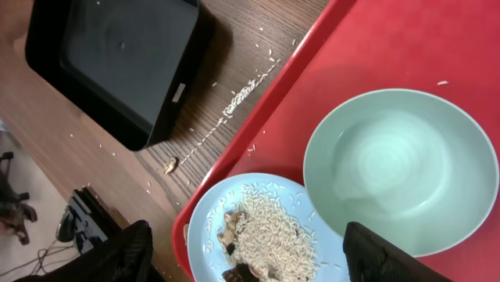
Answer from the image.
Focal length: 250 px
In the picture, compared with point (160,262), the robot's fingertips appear higher.
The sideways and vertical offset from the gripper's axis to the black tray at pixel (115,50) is 7.2 inches left and 1.6 inches up.
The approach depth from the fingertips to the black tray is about 11.4 inches.
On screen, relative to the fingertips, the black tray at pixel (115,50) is higher.
